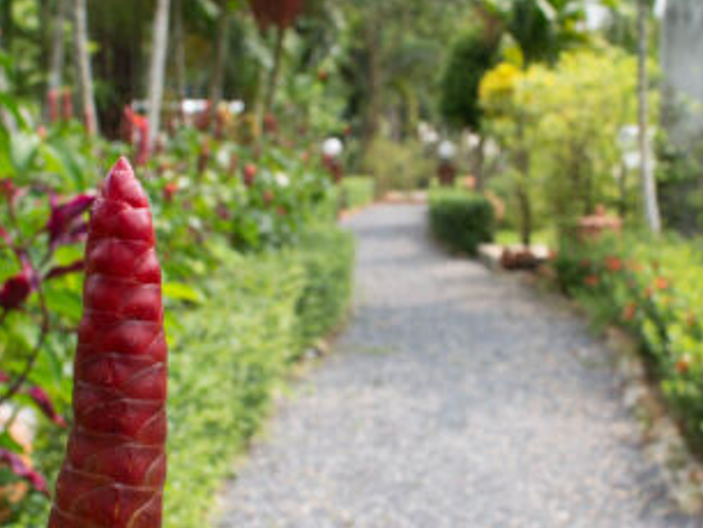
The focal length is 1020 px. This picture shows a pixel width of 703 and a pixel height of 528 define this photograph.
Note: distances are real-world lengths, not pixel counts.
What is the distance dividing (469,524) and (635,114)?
867 cm

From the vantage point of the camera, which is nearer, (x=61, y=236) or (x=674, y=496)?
(x=61, y=236)

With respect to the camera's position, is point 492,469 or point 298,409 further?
point 298,409

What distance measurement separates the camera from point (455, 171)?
105ft

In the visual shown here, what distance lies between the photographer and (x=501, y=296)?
12.0m

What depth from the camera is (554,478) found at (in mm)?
5639

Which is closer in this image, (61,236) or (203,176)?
(61,236)

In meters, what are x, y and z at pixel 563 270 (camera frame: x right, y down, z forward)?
(2.41, 0.08, 11.54)

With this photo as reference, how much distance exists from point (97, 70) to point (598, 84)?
8152mm

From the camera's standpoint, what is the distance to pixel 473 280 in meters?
13.4

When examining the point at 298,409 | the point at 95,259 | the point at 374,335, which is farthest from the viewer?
the point at 374,335

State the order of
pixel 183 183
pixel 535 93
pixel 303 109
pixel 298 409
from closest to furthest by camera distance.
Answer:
pixel 183 183
pixel 298 409
pixel 535 93
pixel 303 109

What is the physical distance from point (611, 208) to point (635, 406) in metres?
6.39

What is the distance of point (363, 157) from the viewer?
33.2 meters

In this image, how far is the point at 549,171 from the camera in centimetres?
1284

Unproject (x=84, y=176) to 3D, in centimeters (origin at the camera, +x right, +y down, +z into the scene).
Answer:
(-79, -26, 307)

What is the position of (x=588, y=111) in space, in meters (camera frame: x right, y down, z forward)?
(2.84, -1.82, 12.24)

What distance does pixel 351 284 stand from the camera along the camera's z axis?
38.1 ft

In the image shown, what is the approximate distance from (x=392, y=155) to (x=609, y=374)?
25.8m

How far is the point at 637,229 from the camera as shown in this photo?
11.4 m

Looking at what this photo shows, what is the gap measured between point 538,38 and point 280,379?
459 inches

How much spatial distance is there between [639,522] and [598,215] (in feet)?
24.7

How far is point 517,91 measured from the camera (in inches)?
526
